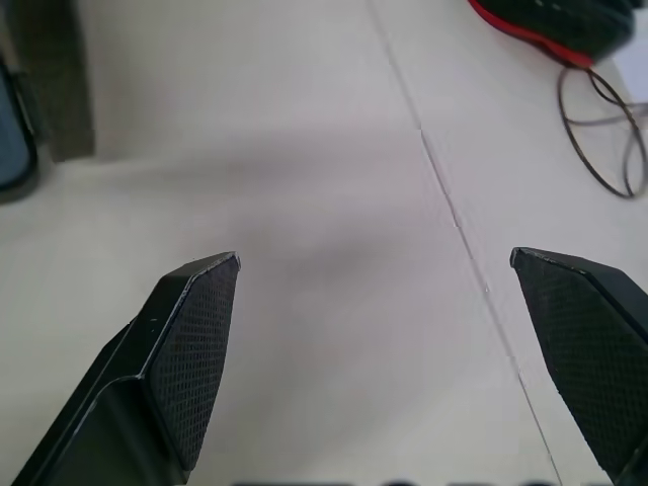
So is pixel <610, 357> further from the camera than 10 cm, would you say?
No.
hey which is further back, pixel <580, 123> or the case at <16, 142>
Looks like pixel <580, 123>.
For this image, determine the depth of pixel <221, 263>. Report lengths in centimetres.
9.1 cm or so.
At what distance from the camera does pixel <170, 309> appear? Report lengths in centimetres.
Close to 6.7 cm.
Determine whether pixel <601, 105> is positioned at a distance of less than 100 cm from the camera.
Yes.
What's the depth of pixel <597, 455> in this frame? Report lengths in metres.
Maybe 0.071 m.
